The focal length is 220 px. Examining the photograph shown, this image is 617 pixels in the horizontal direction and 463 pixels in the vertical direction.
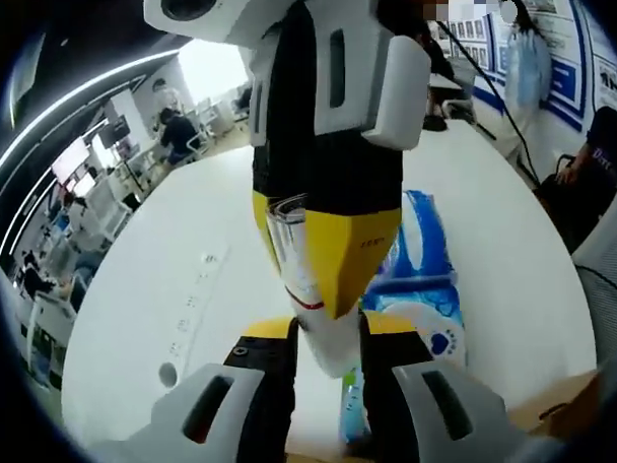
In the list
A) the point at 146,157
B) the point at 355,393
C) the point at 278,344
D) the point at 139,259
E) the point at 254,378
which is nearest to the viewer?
the point at 254,378

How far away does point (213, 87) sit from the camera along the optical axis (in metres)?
3.73

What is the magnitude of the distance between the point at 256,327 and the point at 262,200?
5.8 cm

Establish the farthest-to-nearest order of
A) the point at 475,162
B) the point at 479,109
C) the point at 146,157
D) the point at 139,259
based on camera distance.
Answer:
the point at 146,157 > the point at 479,109 > the point at 139,259 > the point at 475,162

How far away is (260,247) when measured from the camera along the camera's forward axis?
1.084ft

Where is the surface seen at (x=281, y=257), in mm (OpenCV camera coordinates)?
(-11, 11, 88)

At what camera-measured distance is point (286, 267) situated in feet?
0.29

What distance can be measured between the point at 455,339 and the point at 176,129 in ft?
10.51

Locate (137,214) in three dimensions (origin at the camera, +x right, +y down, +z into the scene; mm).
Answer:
(-652, -54, 625)

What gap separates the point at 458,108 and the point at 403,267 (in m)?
1.68

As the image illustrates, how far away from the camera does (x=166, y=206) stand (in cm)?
56.0

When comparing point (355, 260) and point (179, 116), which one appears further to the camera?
point (179, 116)

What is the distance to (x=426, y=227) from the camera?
0.650ft

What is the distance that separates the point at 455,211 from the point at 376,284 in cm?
19.3

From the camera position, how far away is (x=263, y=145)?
9.0cm

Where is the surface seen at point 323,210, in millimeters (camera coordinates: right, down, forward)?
(4, -6, 60)

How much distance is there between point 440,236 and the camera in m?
0.19

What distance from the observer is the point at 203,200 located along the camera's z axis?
0.50 metres

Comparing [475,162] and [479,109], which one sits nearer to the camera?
[475,162]

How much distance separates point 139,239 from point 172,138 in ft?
8.34

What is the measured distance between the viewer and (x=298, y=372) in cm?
18.9

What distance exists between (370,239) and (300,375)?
0.641 ft

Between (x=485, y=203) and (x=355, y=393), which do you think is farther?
(x=485, y=203)
